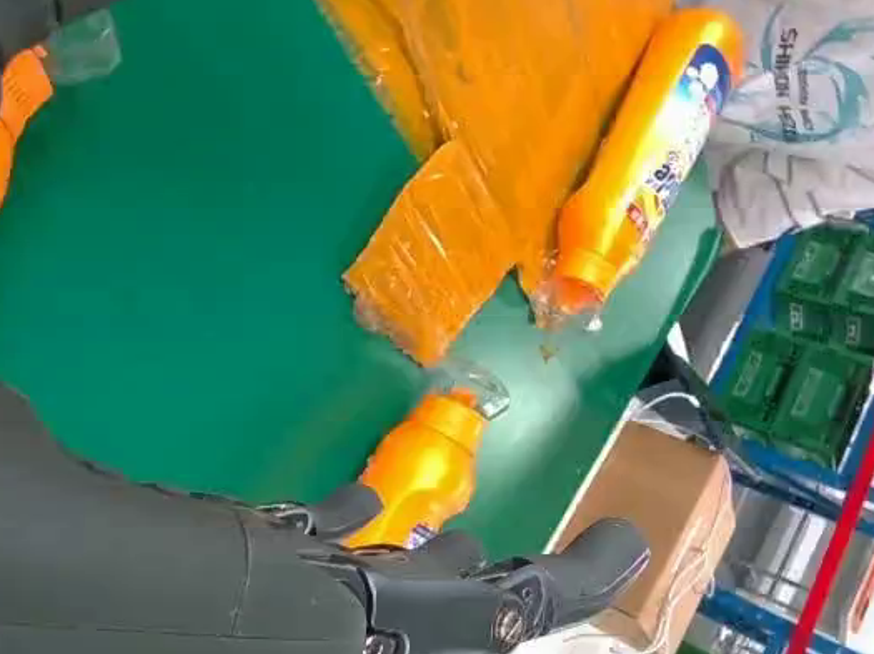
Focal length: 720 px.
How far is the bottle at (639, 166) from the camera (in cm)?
61.0
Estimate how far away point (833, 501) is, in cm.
240.4
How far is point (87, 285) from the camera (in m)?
0.323
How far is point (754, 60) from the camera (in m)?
0.651
